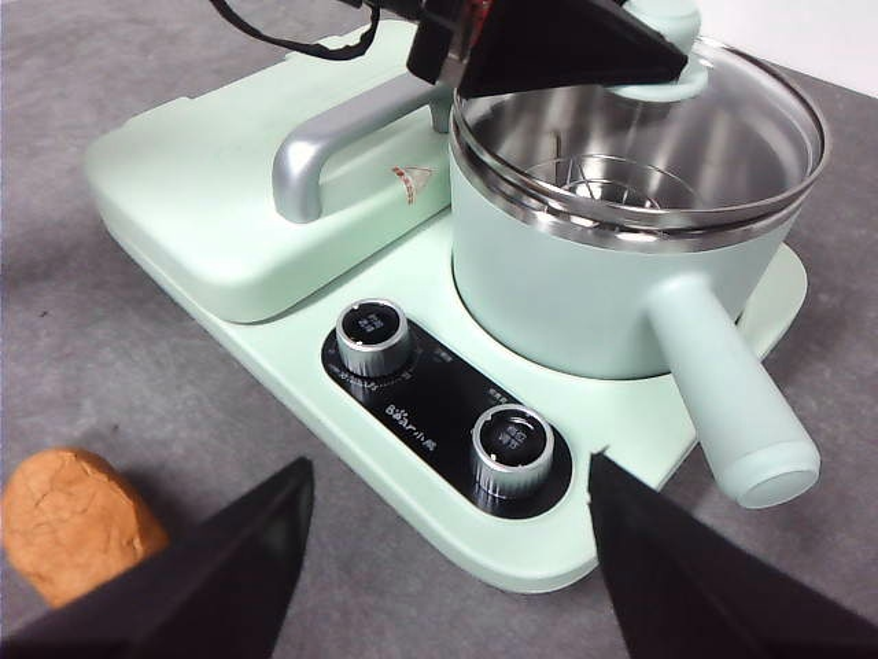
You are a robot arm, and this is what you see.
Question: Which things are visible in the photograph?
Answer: Pale green cooking appliance, lidded pot, two knobs, silver handle, orange-brown rounded object, dark gripper parts, black cable

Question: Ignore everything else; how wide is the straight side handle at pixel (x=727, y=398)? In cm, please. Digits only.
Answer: 3.0

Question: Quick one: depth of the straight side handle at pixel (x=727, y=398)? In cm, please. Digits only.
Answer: 20.6

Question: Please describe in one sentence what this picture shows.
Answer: A pale green countertop cooking appliance with a lidded pot, a covered section and two control knobs rests on a grey surface beside an orange-brown rounded object, with dark gripper parts in view.

